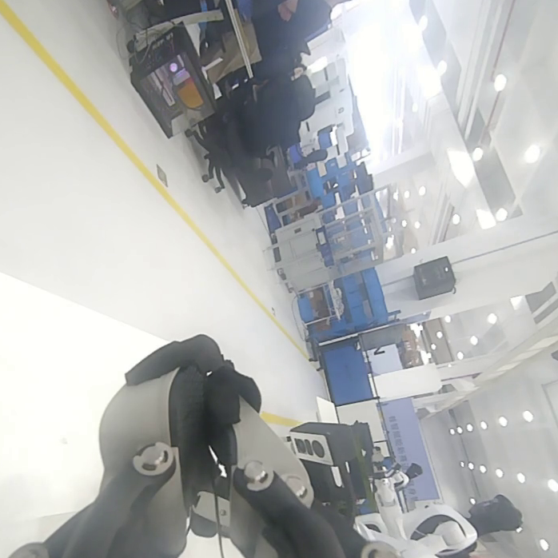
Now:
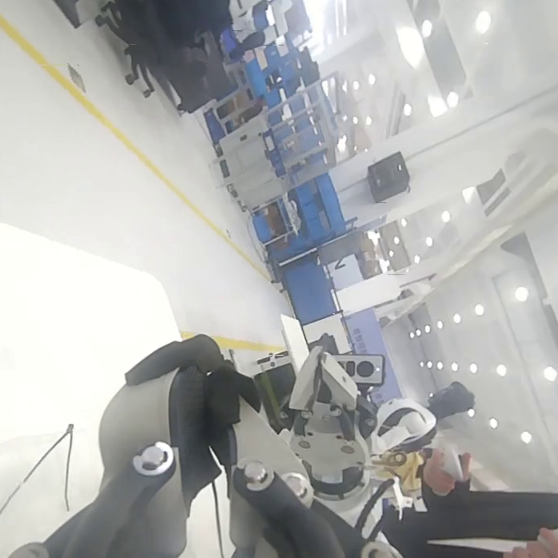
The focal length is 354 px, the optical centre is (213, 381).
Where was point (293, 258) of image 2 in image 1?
[333, 340]
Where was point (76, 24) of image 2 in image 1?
[169, 135]
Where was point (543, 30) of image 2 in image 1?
out of view
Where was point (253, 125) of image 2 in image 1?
[308, 220]
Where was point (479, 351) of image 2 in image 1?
[527, 460]
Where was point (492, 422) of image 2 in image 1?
[542, 543]
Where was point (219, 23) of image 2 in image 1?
[288, 141]
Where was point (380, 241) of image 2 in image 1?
[423, 333]
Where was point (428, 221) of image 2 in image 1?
[473, 321]
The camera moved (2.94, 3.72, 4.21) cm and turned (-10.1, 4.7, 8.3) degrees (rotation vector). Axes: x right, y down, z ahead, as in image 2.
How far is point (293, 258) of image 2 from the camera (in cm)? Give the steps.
Match in image 1: (333, 340)
Lens distortion: small
Corrected for the turn = (333, 340) rotated by (10.1, -4.7, -8.3) degrees = (294, 261)
Parallax in y = 261 - 258 = 3 px, too small to triangulate
Estimated depth ~ 643.6 cm
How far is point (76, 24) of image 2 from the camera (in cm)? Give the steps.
Match in image 1: (169, 135)
Lens distortion: small
Corrected for the turn = (169, 135) rotated by (10.1, -4.7, -8.3) degrees = (83, 36)
Parallax in y = 36 - 24 = 12 px
Pixels from centre = 36 - 381 = -345 px
Depth = (focal length * move down - pixels from centre * move ahead) / parallax = (354 * 3.72 - (-345) * 4.21) / 12 = (1316.88 - (-1452.45)) / 12 = 2769.33 / 12 = 230.8 cm
